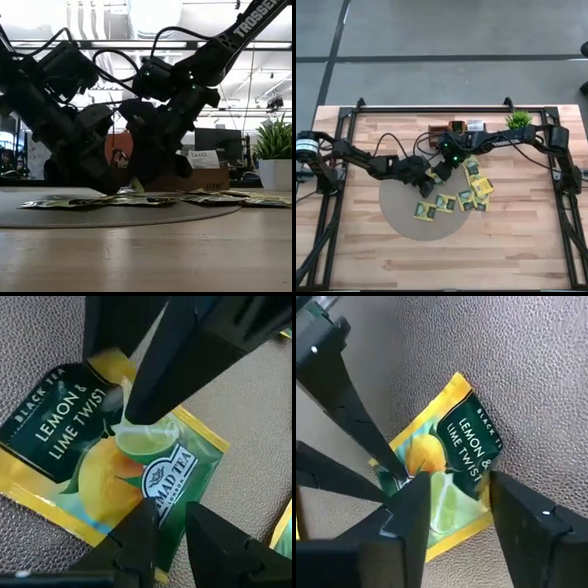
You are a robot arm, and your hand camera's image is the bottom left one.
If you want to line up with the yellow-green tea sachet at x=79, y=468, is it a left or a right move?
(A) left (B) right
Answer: (A) left
